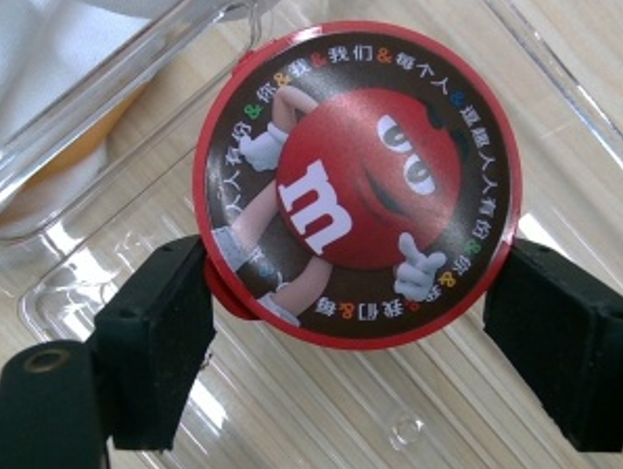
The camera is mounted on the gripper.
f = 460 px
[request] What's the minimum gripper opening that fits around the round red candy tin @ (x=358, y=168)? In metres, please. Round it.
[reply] About 0.06 metres.
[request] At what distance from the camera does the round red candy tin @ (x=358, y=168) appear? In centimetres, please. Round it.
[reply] About 8 centimetres.
